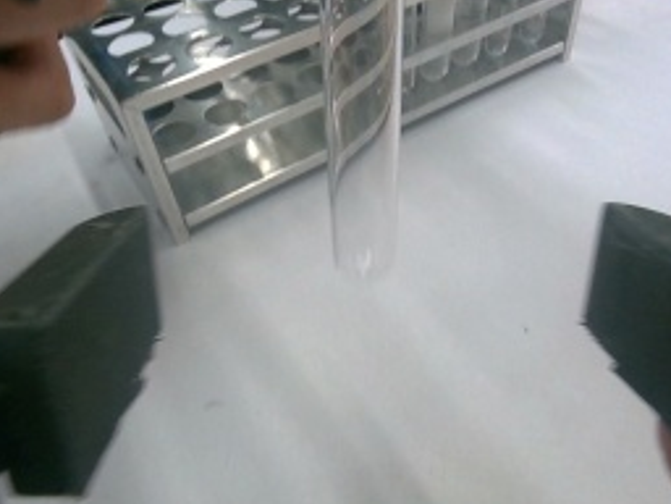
ok so pixel 127,56 and pixel 407,166, which one is further away from the camera in this shot -> pixel 407,166
Determine whether pixel 444,245 is located at a distance greater than 20 centimetres from the camera. (yes/no) -> yes
the depth at pixel 575,263 (centimeters)? Round it. Say it as you would aloud. -> twenty-two centimetres
